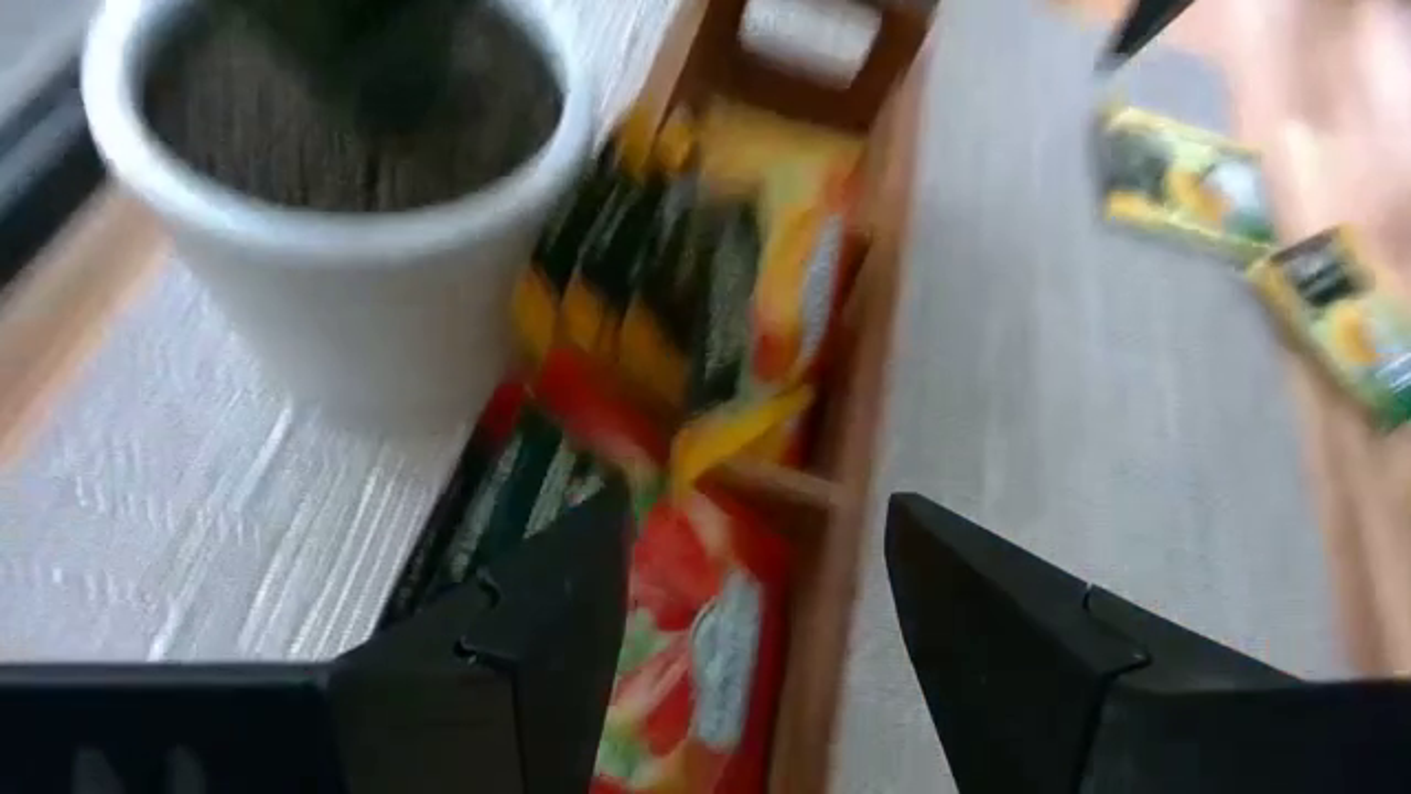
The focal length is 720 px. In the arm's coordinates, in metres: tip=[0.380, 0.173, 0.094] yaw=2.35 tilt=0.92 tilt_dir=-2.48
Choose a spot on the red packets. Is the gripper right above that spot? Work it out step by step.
Red packets: pixel (671, 596)
Where the gripper would land: (736, 596)
Offset right in the image ≈ -0.013 m
Offset up in the image ≈ -0.004 m
Image right, in the arm's axes = (cos(yaw), sin(yaw)) = (cos(2.35), sin(2.35)) = (-0.703, 0.711)
Image up, in the arm's axes = (-sin(yaw), cos(yaw)) = (-0.711, -0.703)
Move = offset right × image right + offset up × image up = -0.013 × (-0.703, 0.711) + (-0.004) × (-0.711, -0.703) = (0.012, -0.006) m
Goal = tip + move = (0.380, 0.173) + (0.012, -0.006) = (0.392, 0.167) m
Distance to move = √(0.012² + (-0.006)²) = 0.013 m
Lined up (within 0.02 m)? 0.013 < 0.02, so yes
